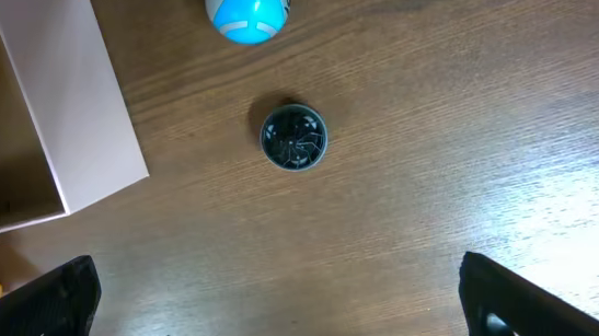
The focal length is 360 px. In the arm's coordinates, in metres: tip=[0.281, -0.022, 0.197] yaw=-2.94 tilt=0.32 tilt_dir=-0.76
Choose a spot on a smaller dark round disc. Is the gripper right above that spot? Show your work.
Smaller dark round disc: at (292, 131)
Going straight down, the gripper lands at: (315, 151)
Gap right in the picture ≈ -0.017 m
Gap up in the picture ≈ 0.015 m
Picture right, in the arm's axes = (cos(yaw), sin(yaw)) = (cos(-2.94), sin(-2.94)) = (-0.980, -0.200)
Picture up, in the arm's axes = (-sin(yaw), cos(yaw)) = (0.200, -0.980)
Move = gap right × picture right + gap up × picture up = -0.017 × (-0.980, -0.200) + 0.015 × (0.200, -0.980) = (0.020, -0.011) m
Target = tip + move = (0.281, -0.022) + (0.020, -0.011) = (0.301, -0.033) m
Distance to move = √(0.020² + (-0.011)²) = 0.023 m
Lined up (within 0.02 m)? 0.023 ≥ 0.02, so no
